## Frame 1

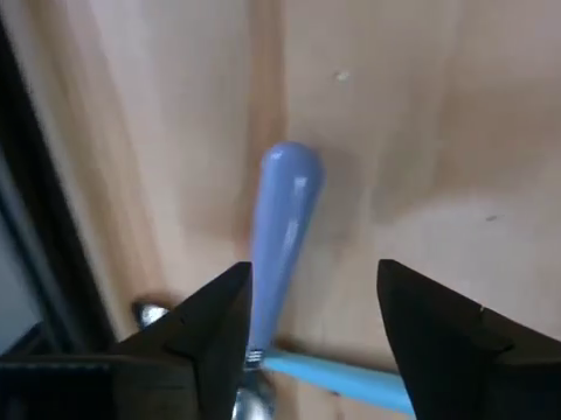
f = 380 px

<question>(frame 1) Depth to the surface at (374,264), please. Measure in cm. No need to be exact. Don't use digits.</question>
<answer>twelve centimetres</answer>
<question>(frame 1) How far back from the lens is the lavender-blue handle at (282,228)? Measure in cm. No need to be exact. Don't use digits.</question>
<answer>eleven centimetres</answer>
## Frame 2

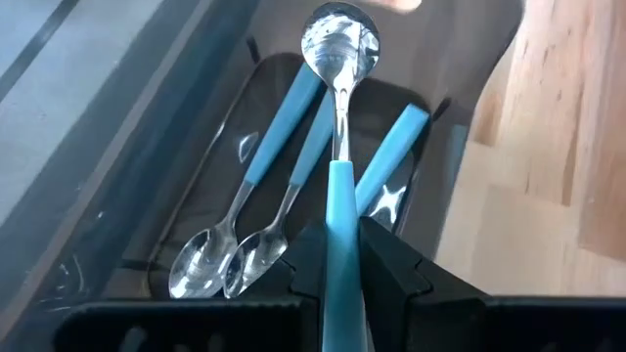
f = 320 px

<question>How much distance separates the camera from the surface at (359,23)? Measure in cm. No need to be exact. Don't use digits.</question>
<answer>twelve centimetres</answer>
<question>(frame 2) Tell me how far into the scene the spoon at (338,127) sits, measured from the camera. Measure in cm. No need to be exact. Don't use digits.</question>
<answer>eleven centimetres</answer>
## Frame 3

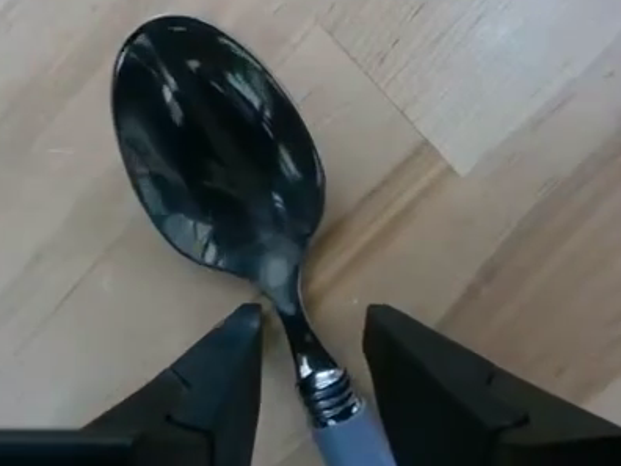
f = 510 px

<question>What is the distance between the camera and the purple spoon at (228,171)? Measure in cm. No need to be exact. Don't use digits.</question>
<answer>eight centimetres</answer>
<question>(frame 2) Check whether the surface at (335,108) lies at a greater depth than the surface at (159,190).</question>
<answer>no</answer>
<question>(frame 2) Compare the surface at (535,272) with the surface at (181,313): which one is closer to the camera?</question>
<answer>the surface at (181,313)</answer>
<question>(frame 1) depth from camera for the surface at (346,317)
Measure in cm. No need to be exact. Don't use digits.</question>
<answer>thirteen centimetres</answer>
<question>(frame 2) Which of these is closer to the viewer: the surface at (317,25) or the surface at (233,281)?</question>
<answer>the surface at (317,25)</answer>
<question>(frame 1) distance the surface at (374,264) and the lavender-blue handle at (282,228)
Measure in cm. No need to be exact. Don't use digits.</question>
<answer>three centimetres</answer>
